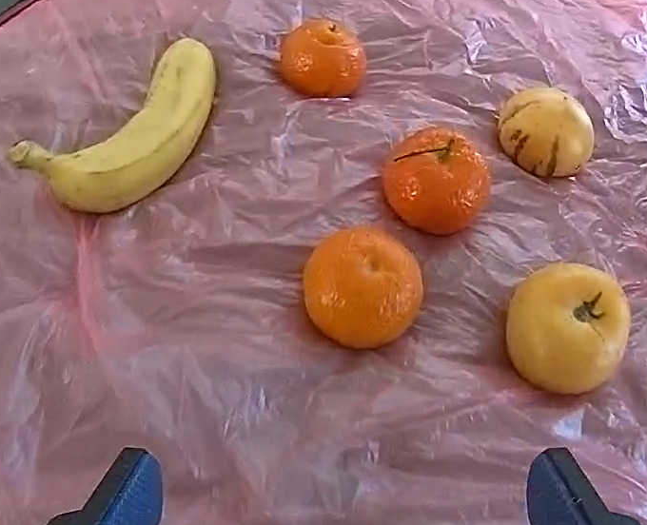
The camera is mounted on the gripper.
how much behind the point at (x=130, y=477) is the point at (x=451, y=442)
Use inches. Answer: My estimate is 3.6 in.
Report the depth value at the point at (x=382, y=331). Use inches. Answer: Somewhere near 8.3 in.
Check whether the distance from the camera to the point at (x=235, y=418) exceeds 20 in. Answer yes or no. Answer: No
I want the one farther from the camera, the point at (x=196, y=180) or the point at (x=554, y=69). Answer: The point at (x=554, y=69) is the farther one.
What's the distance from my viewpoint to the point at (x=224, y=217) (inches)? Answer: 9.6 in.
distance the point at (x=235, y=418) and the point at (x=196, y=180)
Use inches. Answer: My estimate is 4.5 in.
